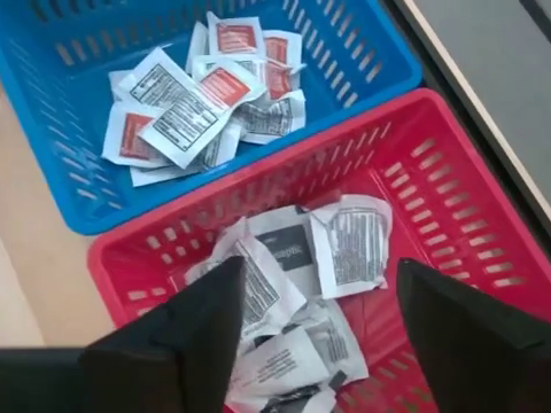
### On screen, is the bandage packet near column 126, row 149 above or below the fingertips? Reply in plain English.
The bandage packet near column 126, row 149 appears above the fingertips in the image.

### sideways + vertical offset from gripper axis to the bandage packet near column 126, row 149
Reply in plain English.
Move 8.8 cm left and 1.9 cm up to align with the bandage packet near column 126, row 149.

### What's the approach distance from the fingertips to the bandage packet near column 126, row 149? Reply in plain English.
About 8.2 cm along the axis.

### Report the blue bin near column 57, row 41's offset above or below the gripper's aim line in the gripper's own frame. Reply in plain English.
For the arm to point straight at the blue bin near column 57, row 41, its up/down shift in the tool frame is 6.8 cm up.

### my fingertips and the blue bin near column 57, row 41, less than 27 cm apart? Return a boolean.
True

